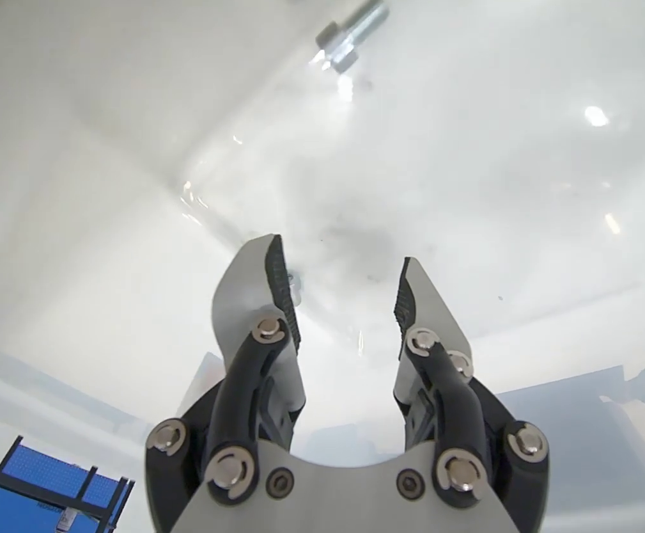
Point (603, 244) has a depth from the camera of 5.0 inches.
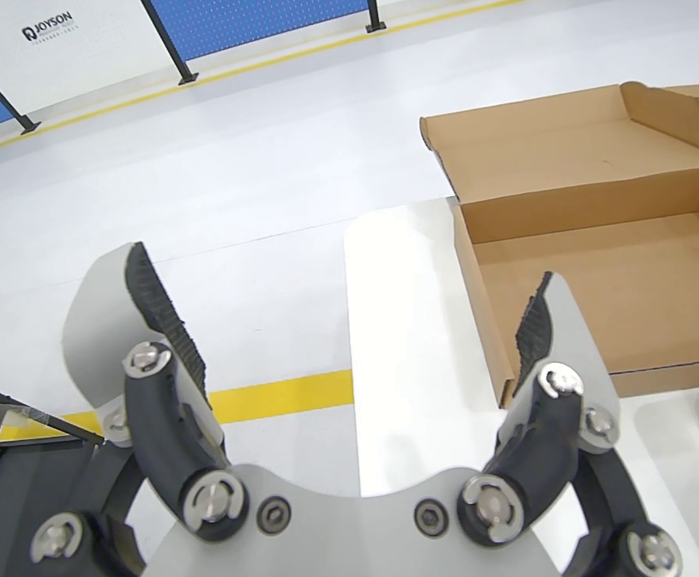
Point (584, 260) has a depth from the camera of 16.3 inches.
